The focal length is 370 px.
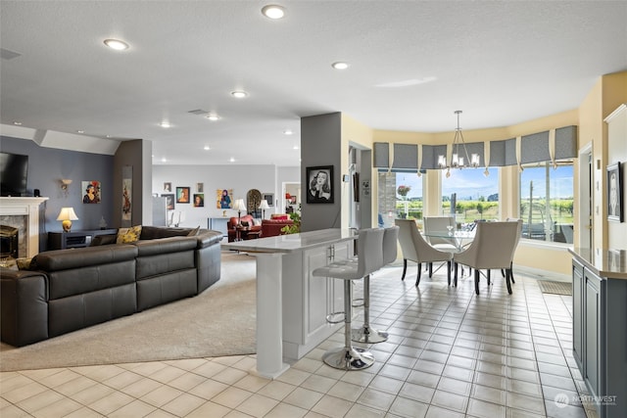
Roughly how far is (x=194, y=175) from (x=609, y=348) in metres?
13.0

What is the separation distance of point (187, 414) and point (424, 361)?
1756mm

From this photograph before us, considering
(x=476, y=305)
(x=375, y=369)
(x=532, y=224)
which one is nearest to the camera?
(x=375, y=369)

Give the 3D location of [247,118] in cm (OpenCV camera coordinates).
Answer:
(-109, -149, 604)

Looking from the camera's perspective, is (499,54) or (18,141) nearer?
(499,54)

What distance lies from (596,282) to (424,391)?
1.21m

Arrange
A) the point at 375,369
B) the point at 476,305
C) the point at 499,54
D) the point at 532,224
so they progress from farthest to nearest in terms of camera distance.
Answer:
the point at 532,224
the point at 476,305
the point at 499,54
the point at 375,369

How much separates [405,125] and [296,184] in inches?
288

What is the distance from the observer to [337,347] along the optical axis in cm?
315

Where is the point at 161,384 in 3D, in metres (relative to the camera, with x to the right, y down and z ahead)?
(-1.05, 1.21, 2.52)

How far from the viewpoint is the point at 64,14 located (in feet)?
8.84

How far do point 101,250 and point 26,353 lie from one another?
1070 millimetres

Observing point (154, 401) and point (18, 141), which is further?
point (18, 141)

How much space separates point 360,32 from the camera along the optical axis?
2.99 meters

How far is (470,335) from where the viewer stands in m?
3.43

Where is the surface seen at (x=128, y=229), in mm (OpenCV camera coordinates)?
(-3388, 377, 6703)

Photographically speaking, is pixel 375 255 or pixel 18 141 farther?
pixel 18 141

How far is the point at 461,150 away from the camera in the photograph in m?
7.35

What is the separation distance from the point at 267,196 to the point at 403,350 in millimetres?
10511

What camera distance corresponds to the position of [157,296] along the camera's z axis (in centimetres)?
429

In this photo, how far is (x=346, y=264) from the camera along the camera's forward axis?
304 cm

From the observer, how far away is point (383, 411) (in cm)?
217

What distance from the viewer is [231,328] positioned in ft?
11.9
